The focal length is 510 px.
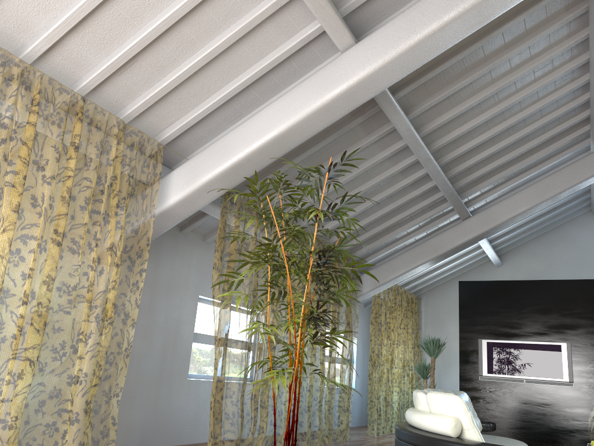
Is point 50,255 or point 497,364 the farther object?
point 50,255

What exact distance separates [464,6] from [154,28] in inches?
83.1

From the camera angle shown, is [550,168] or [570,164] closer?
[570,164]

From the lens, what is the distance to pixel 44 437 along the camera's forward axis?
7.72 meters

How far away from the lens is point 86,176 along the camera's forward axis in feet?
30.3

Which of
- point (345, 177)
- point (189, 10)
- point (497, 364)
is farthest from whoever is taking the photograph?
point (497, 364)

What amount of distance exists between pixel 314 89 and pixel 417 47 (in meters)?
0.80

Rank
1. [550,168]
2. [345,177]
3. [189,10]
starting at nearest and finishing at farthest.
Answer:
[189,10], [345,177], [550,168]

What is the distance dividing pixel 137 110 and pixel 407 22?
214 cm

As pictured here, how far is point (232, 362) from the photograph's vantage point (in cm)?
862

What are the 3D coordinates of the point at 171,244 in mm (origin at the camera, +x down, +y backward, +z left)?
(231, -5605, 1362)

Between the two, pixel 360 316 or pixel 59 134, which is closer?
pixel 59 134

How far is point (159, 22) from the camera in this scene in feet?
11.3

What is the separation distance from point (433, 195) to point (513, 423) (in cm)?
379

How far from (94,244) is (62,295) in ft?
3.18

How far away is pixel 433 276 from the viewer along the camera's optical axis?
1025cm

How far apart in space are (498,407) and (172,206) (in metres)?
6.35

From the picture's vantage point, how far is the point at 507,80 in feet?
17.4

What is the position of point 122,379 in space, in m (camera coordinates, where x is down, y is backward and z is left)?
(2.41, -7.93, 2.69)

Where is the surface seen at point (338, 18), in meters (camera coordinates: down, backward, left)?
(-1.44, -3.63, -0.29)

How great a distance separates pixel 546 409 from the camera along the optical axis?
771cm

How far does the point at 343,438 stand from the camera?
13.3 m

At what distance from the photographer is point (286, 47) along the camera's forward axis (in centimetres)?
398
